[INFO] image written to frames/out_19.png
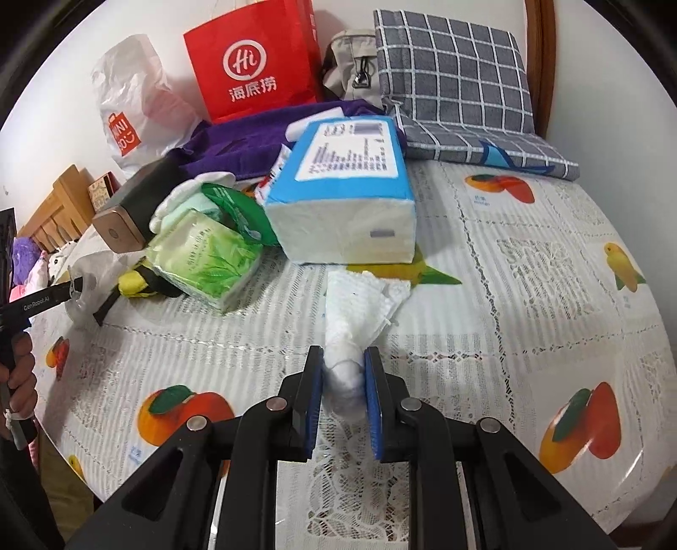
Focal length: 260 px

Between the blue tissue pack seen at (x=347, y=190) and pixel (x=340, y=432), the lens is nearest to pixel (x=340, y=432).
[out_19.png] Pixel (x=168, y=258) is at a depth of 151 mm.
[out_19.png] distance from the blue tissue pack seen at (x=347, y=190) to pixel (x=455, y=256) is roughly 91 mm
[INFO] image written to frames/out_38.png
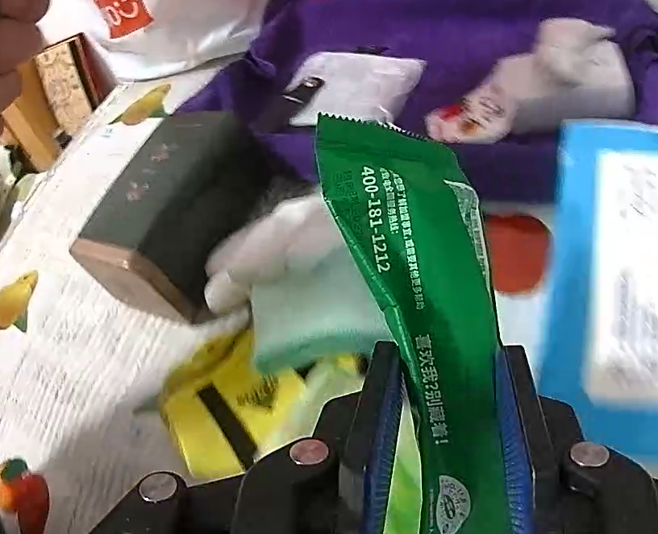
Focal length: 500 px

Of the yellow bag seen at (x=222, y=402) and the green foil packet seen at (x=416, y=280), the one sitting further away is the yellow bag.
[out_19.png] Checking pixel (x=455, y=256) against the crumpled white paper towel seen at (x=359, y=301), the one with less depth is the crumpled white paper towel seen at (x=359, y=301).
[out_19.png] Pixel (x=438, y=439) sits 57 mm from the camera.
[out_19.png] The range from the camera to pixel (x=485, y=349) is 130 mm.
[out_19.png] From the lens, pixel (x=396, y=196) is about 135 mm away.
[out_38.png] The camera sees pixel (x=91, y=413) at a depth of 283 mm.
